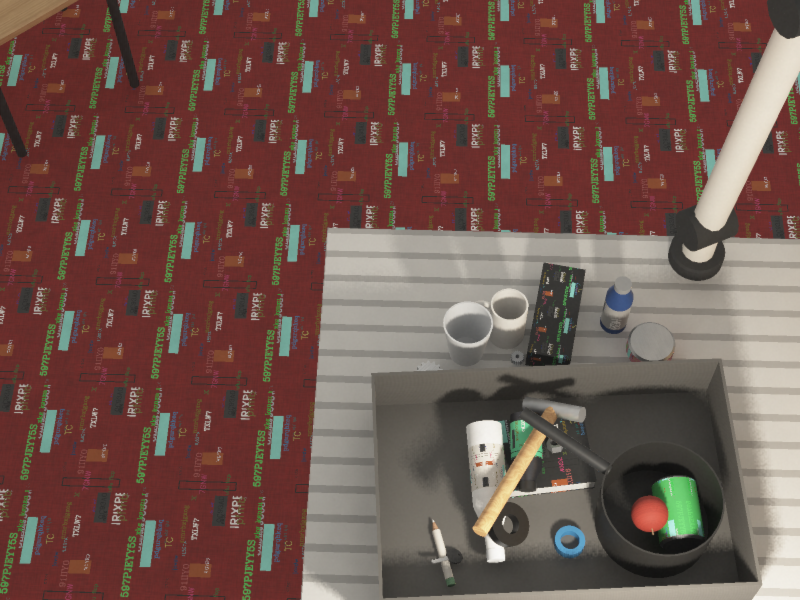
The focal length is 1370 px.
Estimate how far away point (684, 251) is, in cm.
254.0
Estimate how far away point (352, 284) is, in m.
2.558
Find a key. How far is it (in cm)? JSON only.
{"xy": [450, 557], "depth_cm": 227.2}
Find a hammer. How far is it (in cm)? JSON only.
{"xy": [525, 457], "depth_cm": 225.5}
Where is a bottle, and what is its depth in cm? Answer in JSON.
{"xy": [486, 472], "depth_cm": 226.6}
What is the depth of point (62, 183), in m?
3.767
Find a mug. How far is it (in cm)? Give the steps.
Position in the image: (507, 317)
Endpoints: (497, 292), (518, 344)
Size in pixels = sqrt((518 - 497)^2 + (344 - 292)^2) = 56 px
Physical size ≈ 10.5 cm
Distance = focal length * physical size / size in pixels = 1370 * 10.5 / 56 = 256.9 cm
